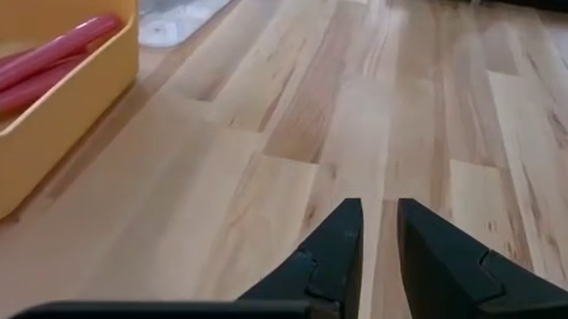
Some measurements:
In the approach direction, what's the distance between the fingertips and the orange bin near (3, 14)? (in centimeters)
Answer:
22.7 centimeters
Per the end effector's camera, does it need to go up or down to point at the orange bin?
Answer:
Up
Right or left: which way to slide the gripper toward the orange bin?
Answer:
Left
